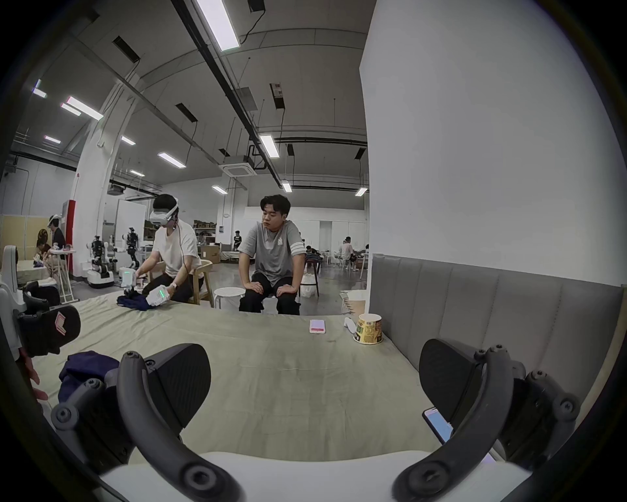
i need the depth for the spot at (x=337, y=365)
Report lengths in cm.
56.7 centimetres
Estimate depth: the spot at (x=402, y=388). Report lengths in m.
0.413 metres
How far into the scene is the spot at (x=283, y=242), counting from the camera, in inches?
56.2 inches
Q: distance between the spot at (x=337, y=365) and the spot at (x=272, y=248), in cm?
104.5 centimetres
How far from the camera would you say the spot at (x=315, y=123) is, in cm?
525.4 centimetres
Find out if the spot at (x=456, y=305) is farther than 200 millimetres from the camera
yes
